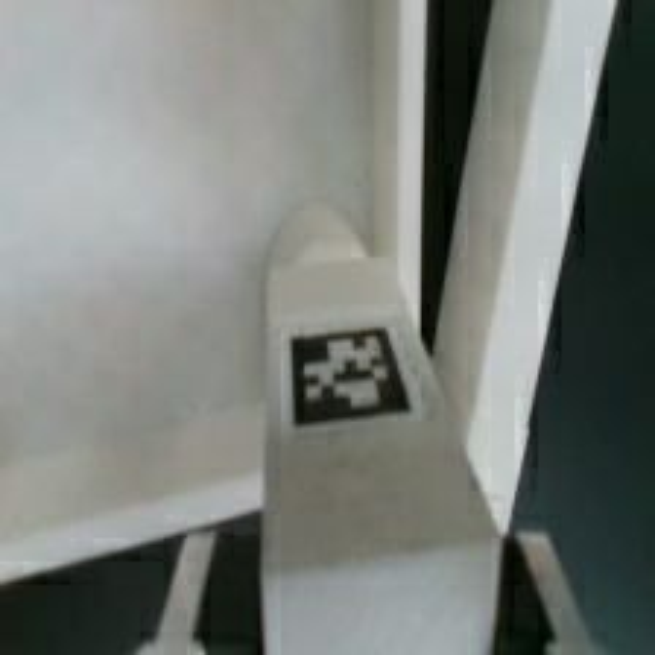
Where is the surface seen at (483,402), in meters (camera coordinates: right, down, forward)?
(0.048, 0.014, 0.147)

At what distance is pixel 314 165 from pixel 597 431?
0.144 meters

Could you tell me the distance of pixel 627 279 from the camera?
18.8 cm

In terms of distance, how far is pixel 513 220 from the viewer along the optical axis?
13.6 cm

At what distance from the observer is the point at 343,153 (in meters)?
0.148

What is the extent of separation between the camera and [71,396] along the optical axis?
0.143 metres

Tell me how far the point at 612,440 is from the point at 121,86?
0.208 metres

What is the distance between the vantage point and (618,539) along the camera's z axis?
0.220 metres

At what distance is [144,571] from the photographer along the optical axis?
0.160 meters

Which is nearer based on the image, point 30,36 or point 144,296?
point 30,36

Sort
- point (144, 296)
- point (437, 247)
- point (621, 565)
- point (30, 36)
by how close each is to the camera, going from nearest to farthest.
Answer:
point (30, 36), point (144, 296), point (437, 247), point (621, 565)

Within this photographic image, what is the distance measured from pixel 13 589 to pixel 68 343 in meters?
0.052

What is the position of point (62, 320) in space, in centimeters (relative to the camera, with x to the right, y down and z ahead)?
(-8.0, 0.0, 13.8)

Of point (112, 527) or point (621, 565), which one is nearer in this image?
point (112, 527)

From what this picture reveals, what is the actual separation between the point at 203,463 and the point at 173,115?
58 millimetres

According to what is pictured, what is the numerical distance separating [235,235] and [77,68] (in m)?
0.049

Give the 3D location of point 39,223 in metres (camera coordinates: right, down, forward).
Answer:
(-0.083, -0.016, 0.131)

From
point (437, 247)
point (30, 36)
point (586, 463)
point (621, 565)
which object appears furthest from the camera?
point (621, 565)

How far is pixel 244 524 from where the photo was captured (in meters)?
0.163

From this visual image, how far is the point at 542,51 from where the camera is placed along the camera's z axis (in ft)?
0.422

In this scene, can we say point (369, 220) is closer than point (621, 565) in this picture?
Yes

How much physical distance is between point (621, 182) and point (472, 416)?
0.285ft

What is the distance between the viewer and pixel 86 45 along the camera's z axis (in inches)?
4.93
